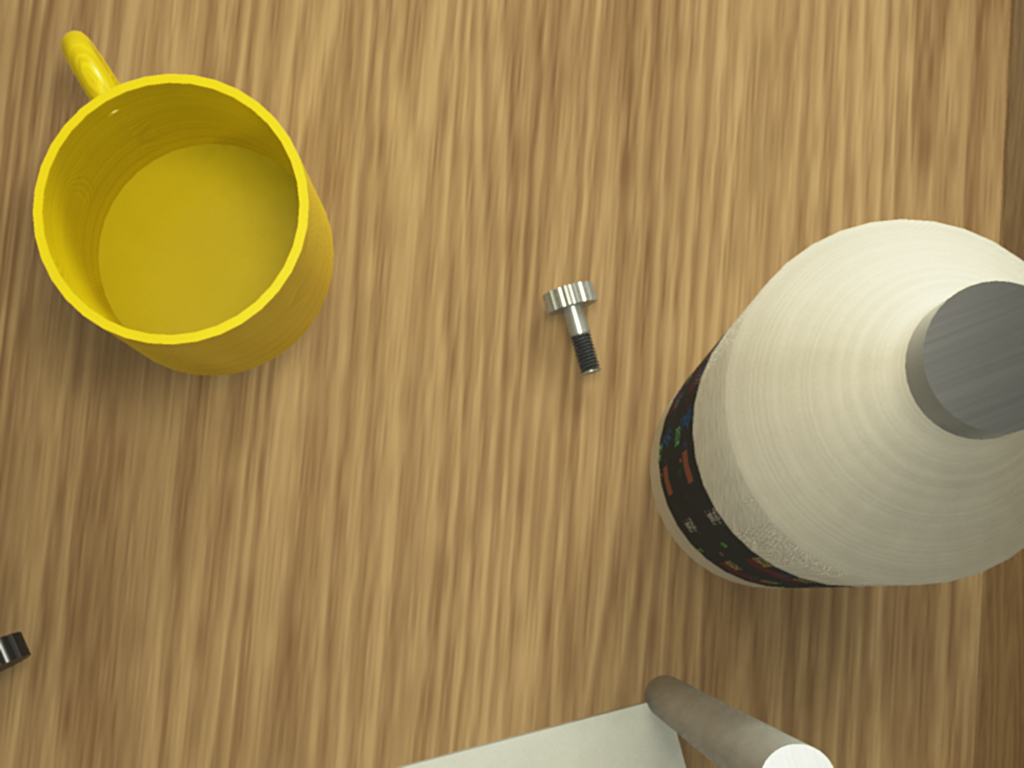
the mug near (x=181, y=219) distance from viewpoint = 662 mm
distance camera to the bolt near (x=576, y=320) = 648 mm
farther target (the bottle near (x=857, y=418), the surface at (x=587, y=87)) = The surface at (x=587, y=87)
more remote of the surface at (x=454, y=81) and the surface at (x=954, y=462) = The surface at (x=454, y=81)
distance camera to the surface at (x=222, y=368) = 643 mm
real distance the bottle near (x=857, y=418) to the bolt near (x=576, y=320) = 272 mm
